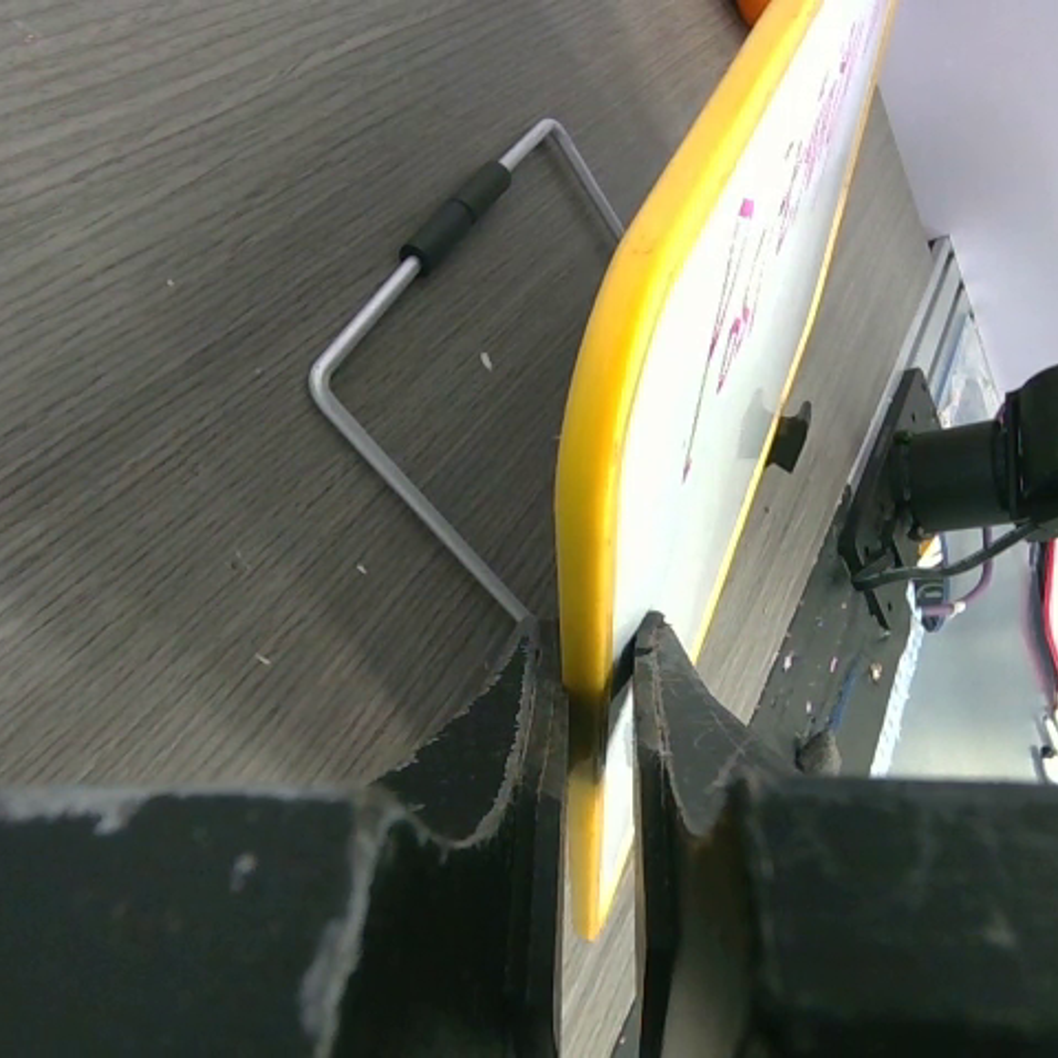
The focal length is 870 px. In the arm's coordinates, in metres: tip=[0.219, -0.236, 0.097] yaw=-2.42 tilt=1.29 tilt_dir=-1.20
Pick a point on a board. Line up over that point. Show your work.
Board: pixel (684, 263)
Going straight down, the gripper lands at: (309, 669)
Offset right in the image ≈ -0.048 m, after correcting for the viewing angle (in raw pixels, the point is right of the landing spot)
Offset up in the image ≈ 0.030 m
Image right, in the arm's axes = (cos(yaw), sin(yaw)) = (cos(-2.42), sin(-2.42)) = (-0.751, -0.661)
Image up, in the arm's axes = (-sin(yaw), cos(yaw)) = (0.661, -0.751)
Move = offset right × image right + offset up × image up = -0.048 × (-0.751, -0.661) + 0.030 × (0.661, -0.751) = (0.056, 0.009) m
Target = tip + move = (0.219, -0.236) + (0.056, 0.009) = (0.275, -0.227) m
Distance to move = √(0.056² + 0.009²) = 0.057 m
Lined up before the move (within 0.02 m)? 0.057 ≥ 0.02, so no
